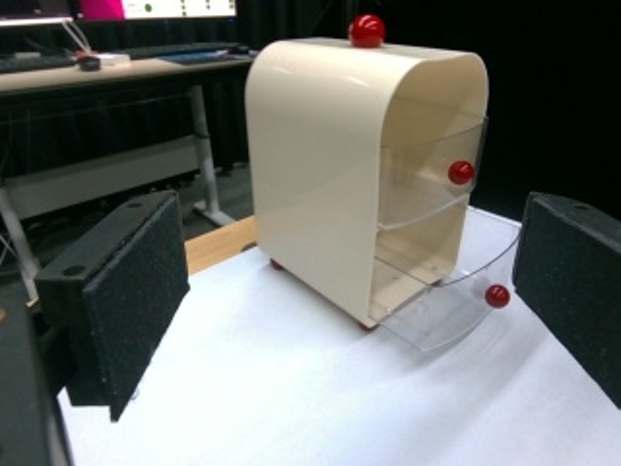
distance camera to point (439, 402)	28.6 centimetres
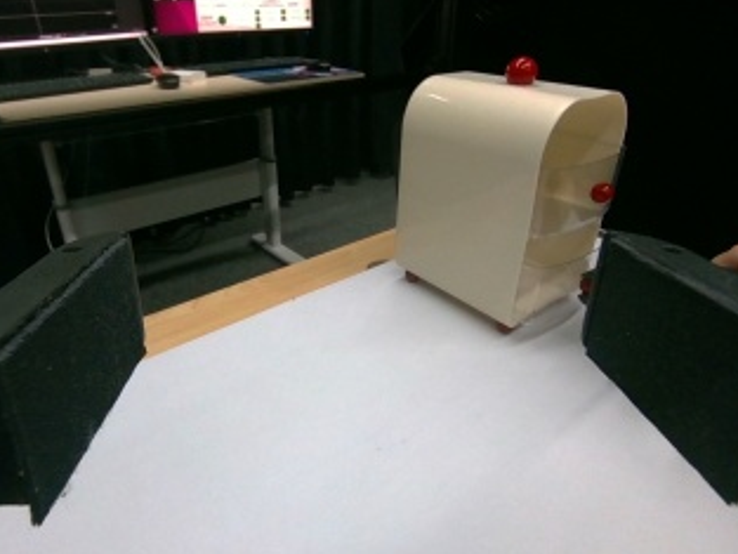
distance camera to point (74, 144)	174.2 centimetres
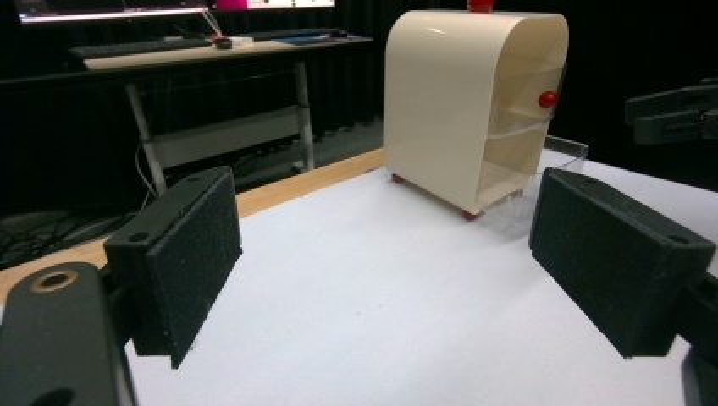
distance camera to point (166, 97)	175.8 centimetres
